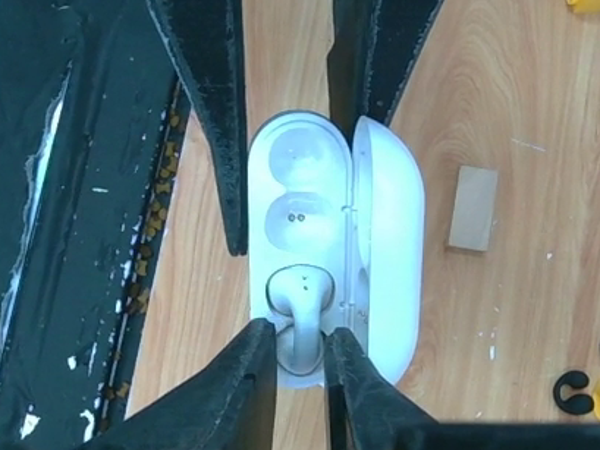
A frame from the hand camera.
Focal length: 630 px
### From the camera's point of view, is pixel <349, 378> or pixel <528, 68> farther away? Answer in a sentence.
Ranking pixel <528, 68> and pixel <349, 378> by depth, the farther comes out as pixel <528, 68>.

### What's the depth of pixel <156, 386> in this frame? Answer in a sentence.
From the look of it, pixel <156, 386> is 37.5 cm from the camera.

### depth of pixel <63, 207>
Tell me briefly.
Pixel <63, 207> has a depth from the camera of 38.7 cm.

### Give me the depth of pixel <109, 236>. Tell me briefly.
The distance between the lens and pixel <109, 236> is 38.6 cm.

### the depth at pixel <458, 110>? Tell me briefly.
Pixel <458, 110> is at a depth of 39.8 cm.

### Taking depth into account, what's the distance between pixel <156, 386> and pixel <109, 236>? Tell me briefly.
The distance separating pixel <156, 386> and pixel <109, 236> is roughly 9.5 cm.

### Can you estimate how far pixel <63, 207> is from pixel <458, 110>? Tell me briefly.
As the crow flies, pixel <458, 110> to pixel <63, 207> is 25.1 cm.

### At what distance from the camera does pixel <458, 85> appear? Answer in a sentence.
The distance from the camera to pixel <458, 85> comes out to 40.0 cm.

